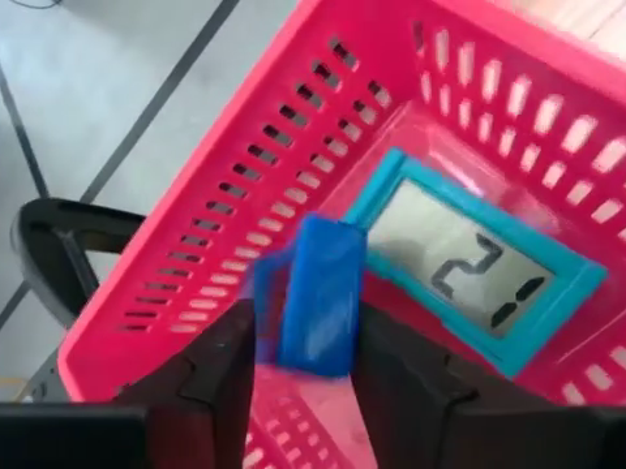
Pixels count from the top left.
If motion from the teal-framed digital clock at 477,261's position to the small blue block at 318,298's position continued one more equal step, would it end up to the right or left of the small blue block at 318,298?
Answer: left
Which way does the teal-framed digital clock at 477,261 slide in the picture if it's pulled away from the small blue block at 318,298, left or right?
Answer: right
